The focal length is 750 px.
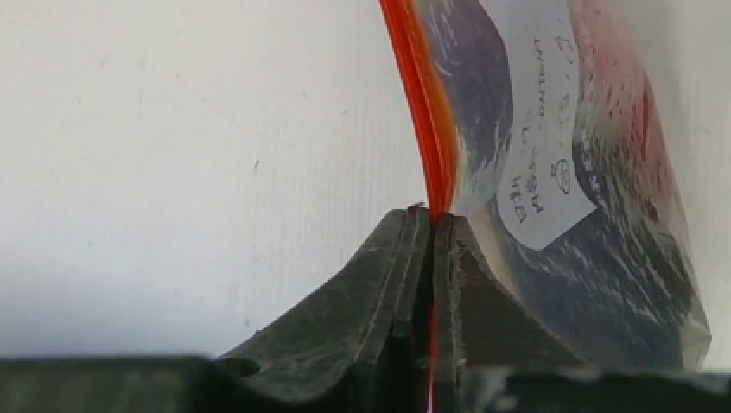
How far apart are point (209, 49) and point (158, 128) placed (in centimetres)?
5.8

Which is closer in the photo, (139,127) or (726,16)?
(726,16)

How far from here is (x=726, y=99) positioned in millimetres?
348

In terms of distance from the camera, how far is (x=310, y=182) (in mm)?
431

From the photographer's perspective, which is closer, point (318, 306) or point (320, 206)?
point (318, 306)

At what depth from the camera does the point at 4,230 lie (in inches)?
19.96

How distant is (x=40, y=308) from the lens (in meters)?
0.500

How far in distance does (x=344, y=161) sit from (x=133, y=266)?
0.491 feet

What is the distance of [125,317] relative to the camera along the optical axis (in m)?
0.478

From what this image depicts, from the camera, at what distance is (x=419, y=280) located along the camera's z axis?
10.7 cm

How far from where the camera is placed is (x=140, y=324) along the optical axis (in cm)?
47.5

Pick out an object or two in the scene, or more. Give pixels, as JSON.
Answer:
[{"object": "zip-top bag", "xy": [527, 66]}]

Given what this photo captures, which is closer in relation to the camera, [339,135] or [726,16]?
[726,16]

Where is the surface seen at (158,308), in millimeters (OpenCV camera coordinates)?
(-121, 59, 470)

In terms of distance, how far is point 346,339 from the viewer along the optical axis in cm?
8.5

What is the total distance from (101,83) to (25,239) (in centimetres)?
11.1

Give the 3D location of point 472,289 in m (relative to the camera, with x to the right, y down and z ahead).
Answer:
(0.014, 0.011, 0.099)

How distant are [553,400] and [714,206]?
362 mm
